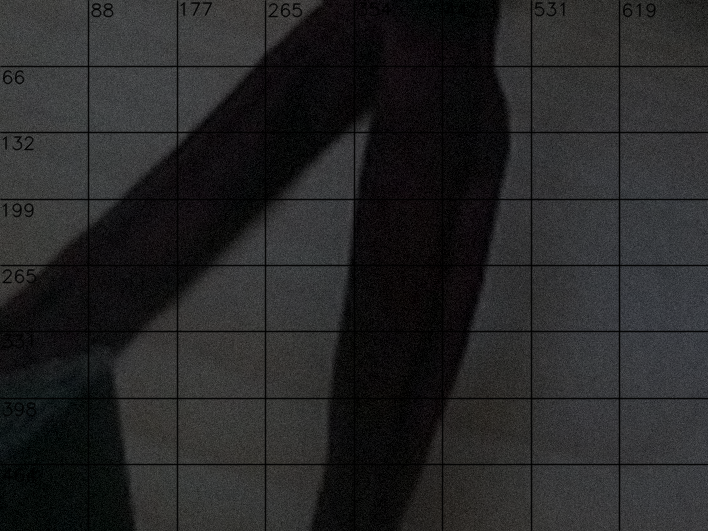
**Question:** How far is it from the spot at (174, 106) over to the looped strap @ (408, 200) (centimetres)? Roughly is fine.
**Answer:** 4 centimetres

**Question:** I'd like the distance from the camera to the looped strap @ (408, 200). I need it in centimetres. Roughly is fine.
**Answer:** 14 centimetres

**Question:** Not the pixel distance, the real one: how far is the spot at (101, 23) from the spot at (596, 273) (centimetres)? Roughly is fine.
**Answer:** 8 centimetres

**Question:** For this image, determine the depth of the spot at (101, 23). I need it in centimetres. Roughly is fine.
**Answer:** 17 centimetres

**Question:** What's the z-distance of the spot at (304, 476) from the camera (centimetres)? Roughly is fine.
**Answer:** 14 centimetres

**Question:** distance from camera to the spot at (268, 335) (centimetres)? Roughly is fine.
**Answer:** 15 centimetres

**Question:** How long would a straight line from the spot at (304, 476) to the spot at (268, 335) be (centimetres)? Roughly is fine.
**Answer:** 2 centimetres

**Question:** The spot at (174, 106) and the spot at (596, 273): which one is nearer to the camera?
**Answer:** The spot at (596, 273)

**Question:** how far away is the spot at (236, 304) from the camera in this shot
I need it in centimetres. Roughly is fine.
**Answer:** 15 centimetres

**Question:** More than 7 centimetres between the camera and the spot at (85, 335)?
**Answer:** Yes

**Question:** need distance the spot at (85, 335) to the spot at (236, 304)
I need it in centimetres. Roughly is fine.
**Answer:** 2 centimetres

